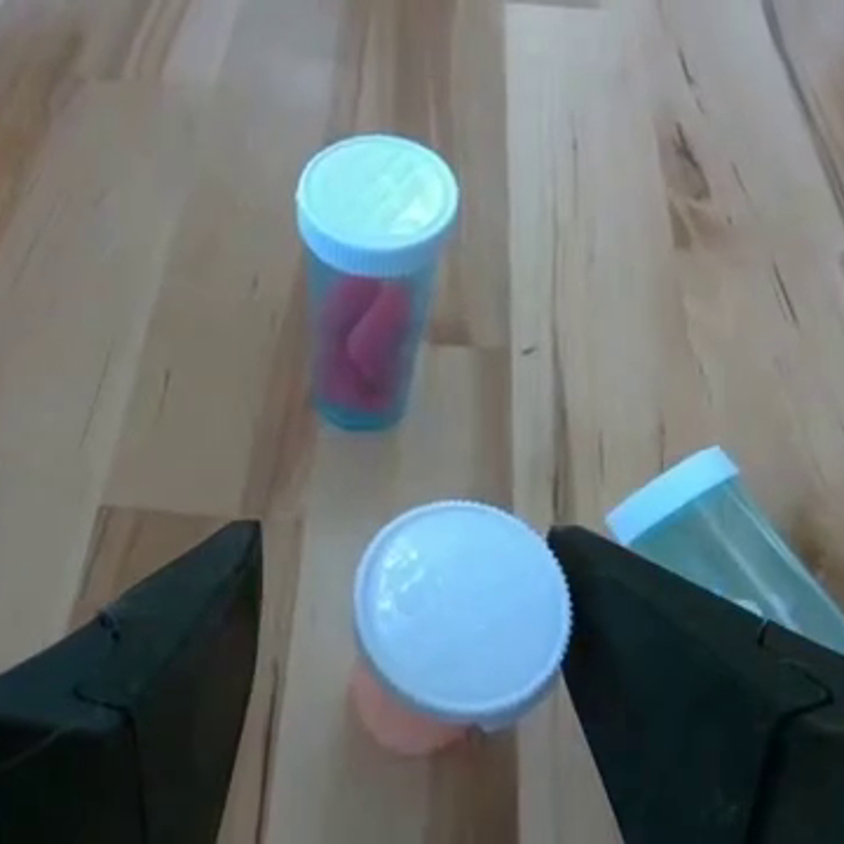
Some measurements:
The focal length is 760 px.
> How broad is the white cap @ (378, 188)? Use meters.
About 0.025 m.
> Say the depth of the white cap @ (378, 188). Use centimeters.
I'd say 12.4 cm.
